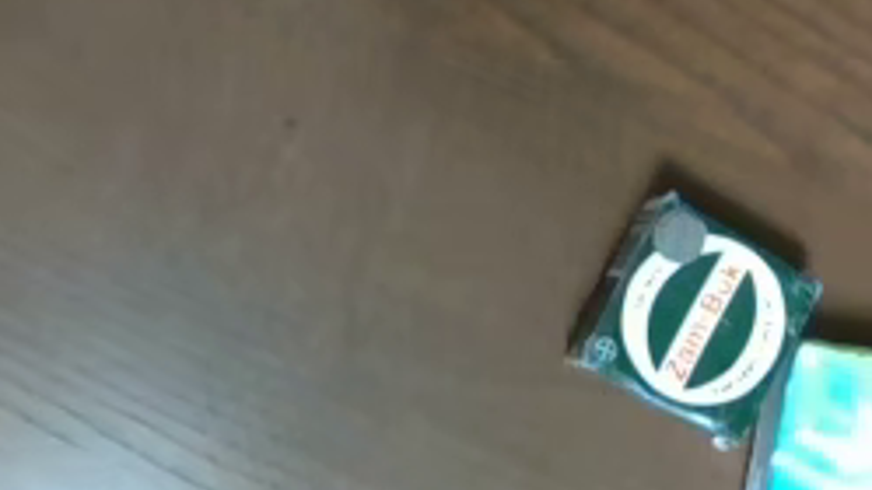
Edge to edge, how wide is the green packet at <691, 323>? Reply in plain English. 6.6 centimetres, roughly.
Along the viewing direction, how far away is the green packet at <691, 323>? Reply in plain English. About 37.7 centimetres.
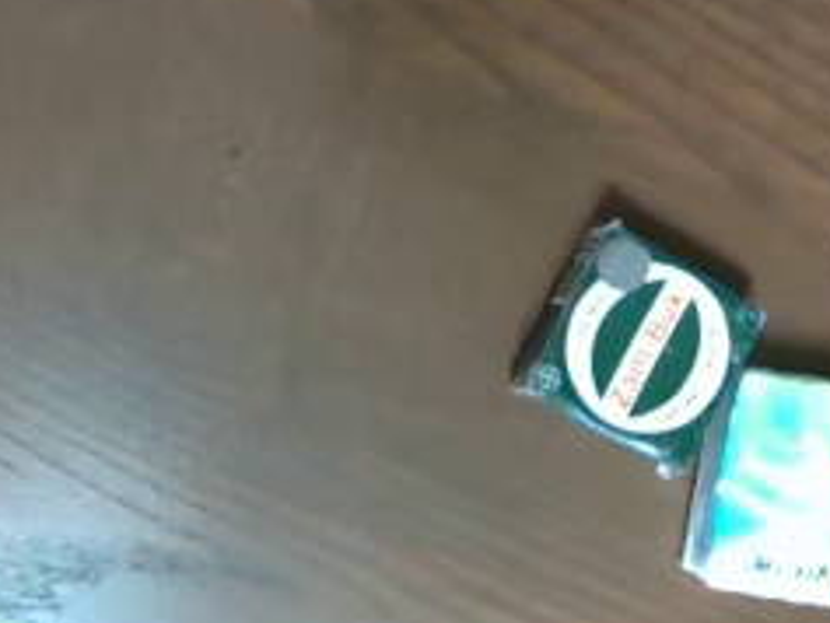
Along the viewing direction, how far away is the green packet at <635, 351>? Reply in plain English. About 37.7 centimetres.
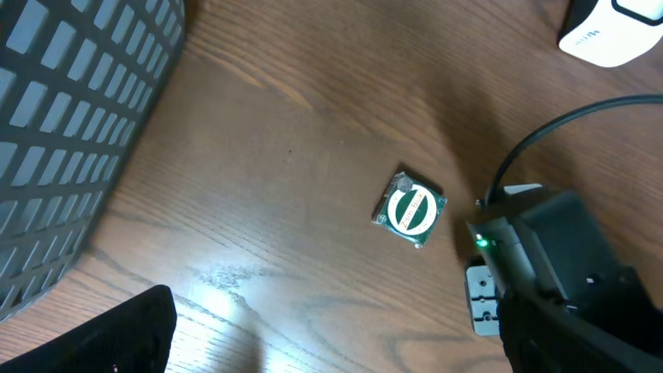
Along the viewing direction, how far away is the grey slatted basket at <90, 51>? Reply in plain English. About 21.0 centimetres.
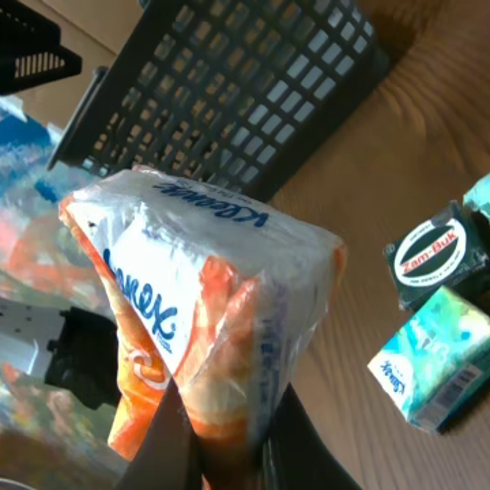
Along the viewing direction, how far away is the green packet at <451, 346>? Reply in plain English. About 25.0 centimetres.
